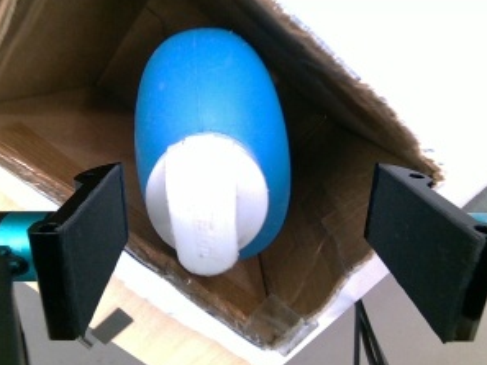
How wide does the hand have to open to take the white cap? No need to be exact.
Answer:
3 cm
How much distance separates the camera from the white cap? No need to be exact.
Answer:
8 cm
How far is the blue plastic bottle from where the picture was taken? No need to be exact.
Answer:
10 cm
